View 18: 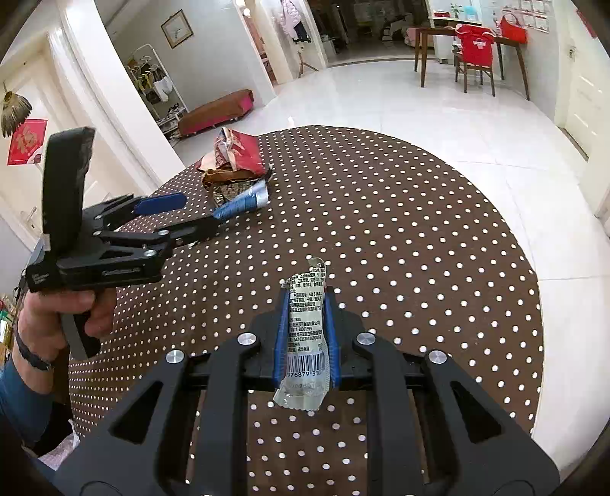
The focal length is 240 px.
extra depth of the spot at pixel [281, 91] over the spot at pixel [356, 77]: 0.47m.
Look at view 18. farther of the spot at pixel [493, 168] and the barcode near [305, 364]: The spot at pixel [493, 168].
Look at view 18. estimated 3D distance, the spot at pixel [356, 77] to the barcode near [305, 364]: 3.58m.
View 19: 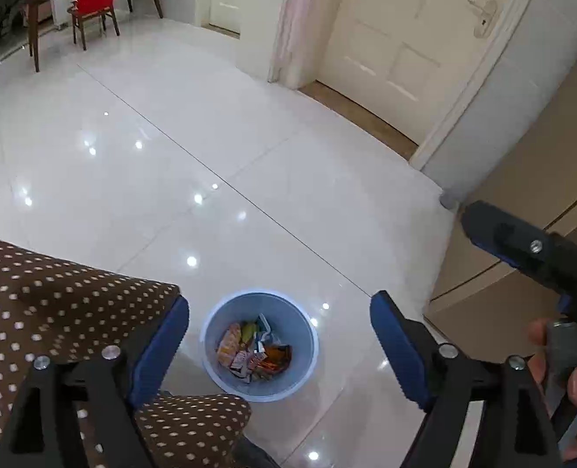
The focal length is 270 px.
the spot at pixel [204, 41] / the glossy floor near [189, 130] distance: 1.26m.
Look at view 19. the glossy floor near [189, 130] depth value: 1.14m.
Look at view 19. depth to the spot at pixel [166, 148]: 1.06m.
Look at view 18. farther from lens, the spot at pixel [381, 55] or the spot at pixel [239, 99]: The spot at pixel [381, 55].
